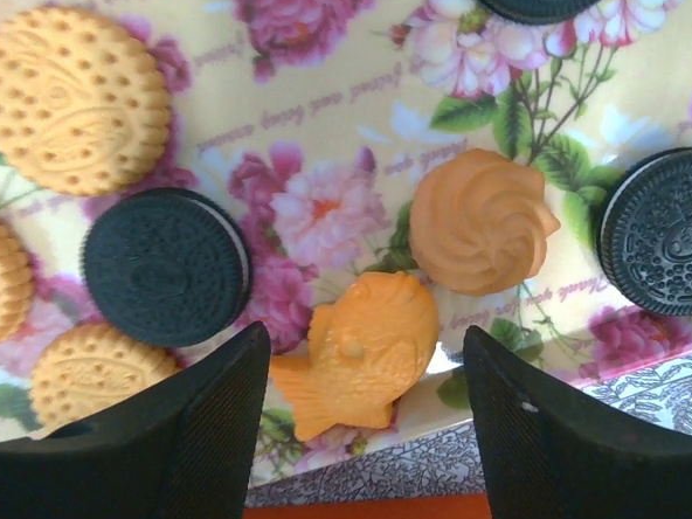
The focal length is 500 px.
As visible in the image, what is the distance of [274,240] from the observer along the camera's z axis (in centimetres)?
15.2

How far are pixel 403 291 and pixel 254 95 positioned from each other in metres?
0.068

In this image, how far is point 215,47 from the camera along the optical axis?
14.0 cm

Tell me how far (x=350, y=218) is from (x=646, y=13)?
0.317 ft

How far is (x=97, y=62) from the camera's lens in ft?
0.431

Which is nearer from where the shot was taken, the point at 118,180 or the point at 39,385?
the point at 118,180

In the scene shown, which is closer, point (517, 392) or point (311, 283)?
point (517, 392)

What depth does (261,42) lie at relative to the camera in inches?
5.44

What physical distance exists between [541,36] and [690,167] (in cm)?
5.2

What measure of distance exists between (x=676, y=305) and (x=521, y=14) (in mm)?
91

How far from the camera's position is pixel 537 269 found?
0.140 meters

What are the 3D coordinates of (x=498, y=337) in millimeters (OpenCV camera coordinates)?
(48, 25, 156)

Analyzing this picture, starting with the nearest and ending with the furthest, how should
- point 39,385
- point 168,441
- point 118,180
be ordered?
point 168,441 → point 118,180 → point 39,385

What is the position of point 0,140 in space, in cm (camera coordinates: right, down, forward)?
(-9.2, -3.2, 13.9)

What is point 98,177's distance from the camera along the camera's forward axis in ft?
0.458

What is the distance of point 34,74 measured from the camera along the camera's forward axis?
135 mm

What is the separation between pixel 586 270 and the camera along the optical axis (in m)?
0.148
